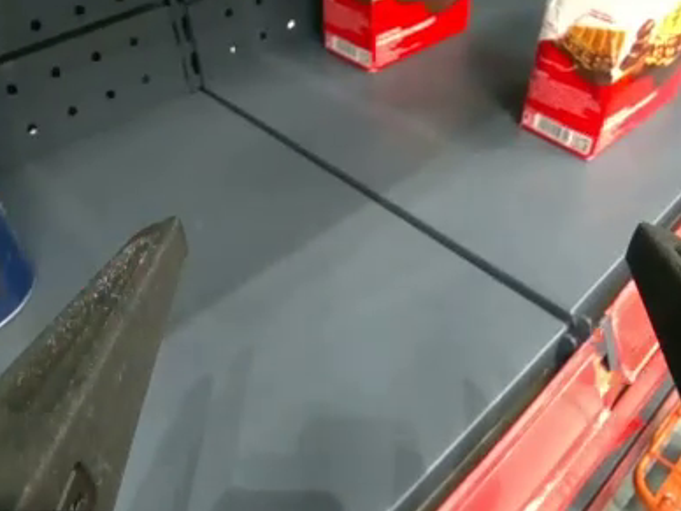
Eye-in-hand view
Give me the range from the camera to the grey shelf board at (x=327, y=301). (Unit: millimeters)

246 mm

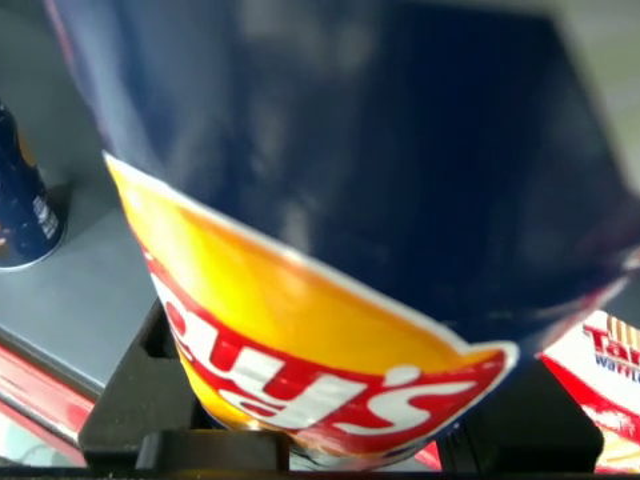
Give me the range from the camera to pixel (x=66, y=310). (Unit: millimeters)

290 mm

